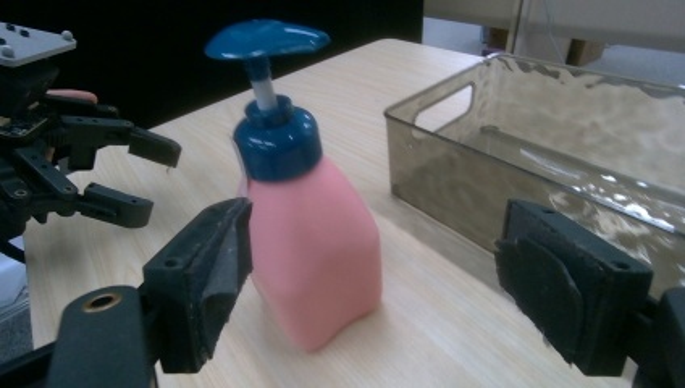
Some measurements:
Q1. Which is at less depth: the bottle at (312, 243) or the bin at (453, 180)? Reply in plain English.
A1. Between the bin at (453, 180) and the bottle at (312, 243), the nearer to the camera turns out to be the bottle.

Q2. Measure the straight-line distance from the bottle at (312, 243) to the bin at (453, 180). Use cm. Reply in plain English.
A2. From the bottle at (312, 243) to the bin at (453, 180) it is 11.9 cm.

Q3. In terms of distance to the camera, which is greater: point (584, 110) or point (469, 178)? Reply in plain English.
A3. In this photo, of point (584, 110) and point (469, 178), the more distant one is point (584, 110).

